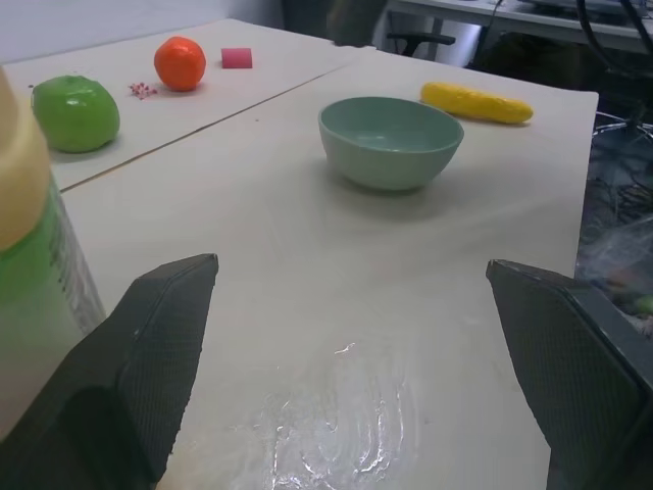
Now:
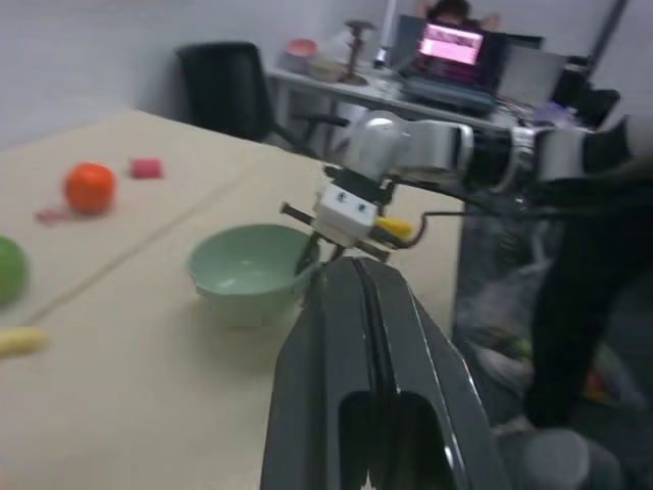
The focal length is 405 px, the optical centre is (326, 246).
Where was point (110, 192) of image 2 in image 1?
[201, 70]
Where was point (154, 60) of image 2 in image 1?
out of view
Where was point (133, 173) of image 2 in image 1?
[223, 62]
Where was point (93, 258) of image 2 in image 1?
[181, 124]
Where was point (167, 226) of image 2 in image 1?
[257, 104]
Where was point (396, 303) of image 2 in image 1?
on the gripper
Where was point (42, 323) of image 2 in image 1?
[129, 169]
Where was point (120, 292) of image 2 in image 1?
[206, 151]
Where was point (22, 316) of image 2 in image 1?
[111, 162]
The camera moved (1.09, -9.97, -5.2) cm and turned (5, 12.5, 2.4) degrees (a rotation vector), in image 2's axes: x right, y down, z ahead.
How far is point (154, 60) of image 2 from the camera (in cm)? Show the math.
In image 1: out of view, so can't triangulate
Depth ≈ 88.9 cm
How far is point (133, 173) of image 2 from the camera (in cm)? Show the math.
In image 1: (223, 62)
Lens distortion: small
Without the rotation = (223, 62) rotated by (-5, -12.5, -2.4) degrees = (120, 96)
Disparity in y = 96 − 173 = -77 px
Pixels from centre = 96 − 246 = -150 px
Depth = (focal length × move down − pixels from centre × move ahead) ÷ disparity = (405 × (-9.97) − (-150) × (-5.2)) ÷ (-77) = (-4037.85 − 780) ÷ (-77) = -4817.85 ÷ (-77) = 62.6 cm
